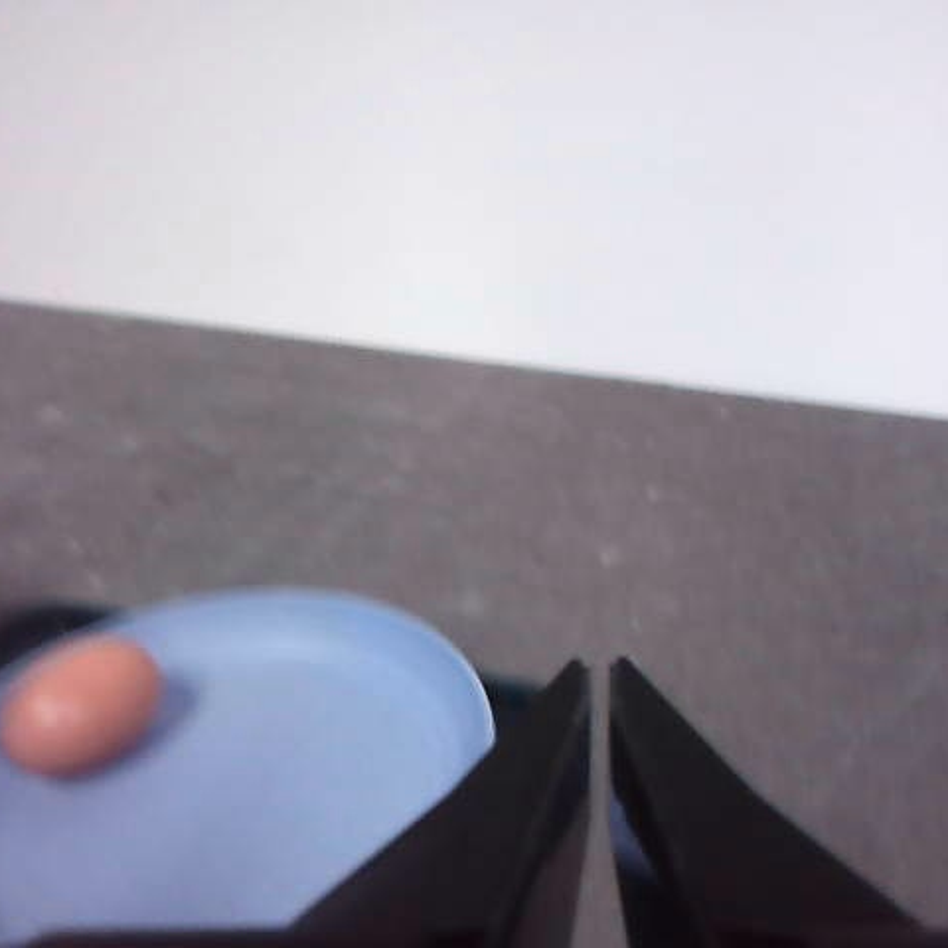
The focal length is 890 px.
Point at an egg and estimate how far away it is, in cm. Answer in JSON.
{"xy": [85, 702], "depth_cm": 33.1}
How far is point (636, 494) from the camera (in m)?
0.579
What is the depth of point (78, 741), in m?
0.327
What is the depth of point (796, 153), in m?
0.658
